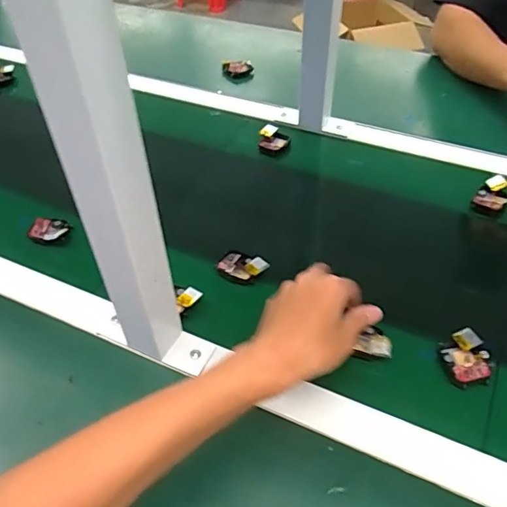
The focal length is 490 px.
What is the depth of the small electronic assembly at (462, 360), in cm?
46.8
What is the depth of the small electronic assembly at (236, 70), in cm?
88.9
